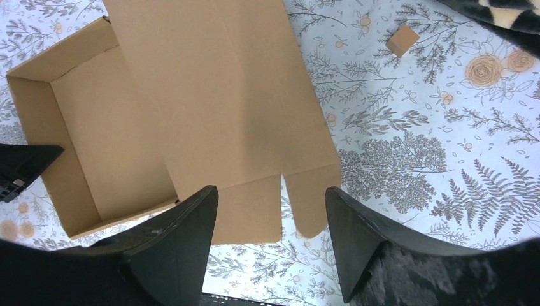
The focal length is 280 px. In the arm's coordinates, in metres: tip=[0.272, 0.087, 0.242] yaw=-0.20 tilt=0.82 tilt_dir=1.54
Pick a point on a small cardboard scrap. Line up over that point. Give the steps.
Small cardboard scrap: at (402, 41)
Spot straight below the gripper: (304, 158)
Offset right in the image ~ 0.118 m
Offset up in the image ~ 0.142 m
Image right, in the arm's axes = (cos(yaw), sin(yaw)) = (cos(-0.20), sin(-0.20)) = (0.980, -0.199)
Image up, in the arm's axes = (-sin(yaw), cos(yaw)) = (0.199, 0.980)
Move = offset right * image right + offset up * image up = 0.118 * (0.980, -0.199) + 0.142 * (0.199, 0.980) = (0.144, 0.116) m
Target = tip + move = (0.272, 0.087) + (0.144, 0.116) = (0.416, 0.203) m
Length of the move = sqrt(0.144**2 + 0.116**2) = 0.185 m
Already lined up (within 0.02 m)? 0.185 >= 0.02, so no
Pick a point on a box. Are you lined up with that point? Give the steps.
Box: at (235, 127)
Spot straight below the gripper: (304, 158)
Offset right in the image ~ -0.066 m
Offset up in the image ~ 0.040 m
Image right, in the arm's axes = (cos(yaw), sin(yaw)) = (cos(-0.20), sin(-0.20)) = (0.980, -0.199)
Image up, in the arm's axes = (-sin(yaw), cos(yaw)) = (0.199, 0.980)
Move = offset right * image right + offset up * image up = -0.066 * (0.980, -0.199) + 0.040 * (0.199, 0.980) = (-0.057, 0.052) m
Target = tip + move = (0.272, 0.087) + (-0.057, 0.052) = (0.215, 0.139) m
Length of the move = sqrt((-0.057)**2 + 0.052**2) = 0.077 m
Lined up (within 0.02 m)? 0.077 >= 0.02, so no
